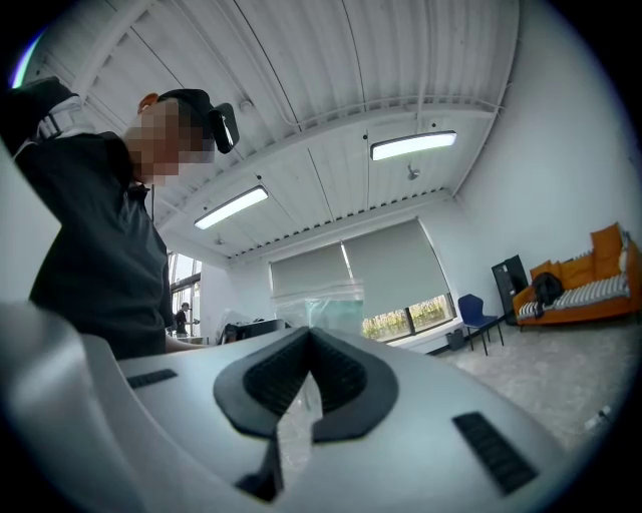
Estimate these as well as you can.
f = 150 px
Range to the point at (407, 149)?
Approx. 1363 millimetres.
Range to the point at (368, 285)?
Approx. 2901 millimetres.
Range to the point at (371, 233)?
Approx. 3184 millimetres.
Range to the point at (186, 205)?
Approx. 1732 millimetres.
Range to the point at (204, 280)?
Approx. 4020 millimetres.
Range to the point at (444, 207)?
Approx. 2707 millimetres.
